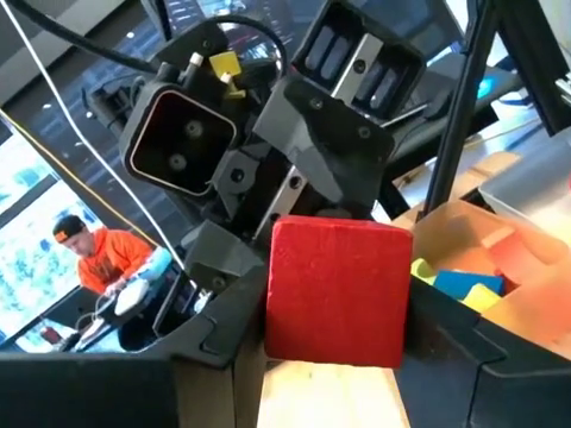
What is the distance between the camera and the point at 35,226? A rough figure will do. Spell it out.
Two hundred seventy-two centimetres.
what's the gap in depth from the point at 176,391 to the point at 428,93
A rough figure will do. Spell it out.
Eighty centimetres.
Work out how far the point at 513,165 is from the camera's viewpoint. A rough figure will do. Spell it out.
Forty-six centimetres.
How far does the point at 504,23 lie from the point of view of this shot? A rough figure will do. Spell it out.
Forty-two centimetres.
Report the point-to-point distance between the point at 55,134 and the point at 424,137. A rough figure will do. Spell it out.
Two hundred fifty-eight centimetres.
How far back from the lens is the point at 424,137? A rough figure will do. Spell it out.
Seventy-five centimetres.
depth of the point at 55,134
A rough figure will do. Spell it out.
Two hundred fifty-four centimetres.
